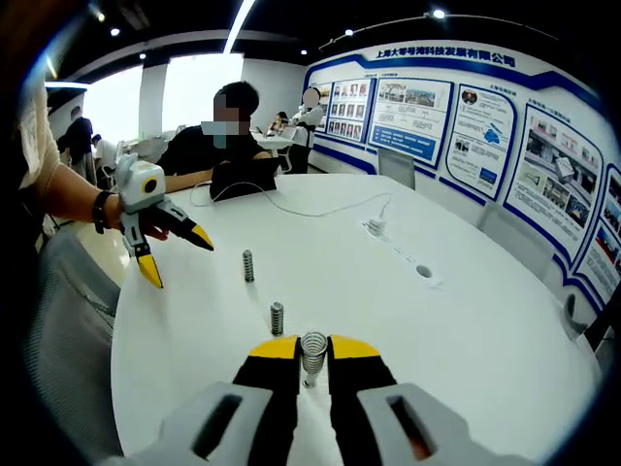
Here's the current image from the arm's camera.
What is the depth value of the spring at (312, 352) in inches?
4.2 inches.
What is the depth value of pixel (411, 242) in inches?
20.0 inches.
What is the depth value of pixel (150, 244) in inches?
13.8 inches.
